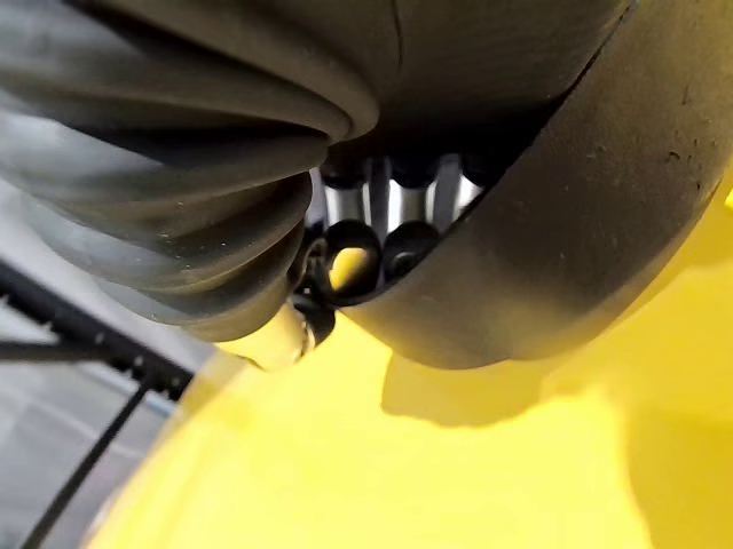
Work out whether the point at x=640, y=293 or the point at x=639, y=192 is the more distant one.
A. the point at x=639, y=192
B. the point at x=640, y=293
B
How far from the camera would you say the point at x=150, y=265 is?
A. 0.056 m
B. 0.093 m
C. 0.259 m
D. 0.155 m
A
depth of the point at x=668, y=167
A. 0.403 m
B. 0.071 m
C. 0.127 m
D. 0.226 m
B
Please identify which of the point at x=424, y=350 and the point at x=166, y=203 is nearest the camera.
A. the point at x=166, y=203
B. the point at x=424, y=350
A
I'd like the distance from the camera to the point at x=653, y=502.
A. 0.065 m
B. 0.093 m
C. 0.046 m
A
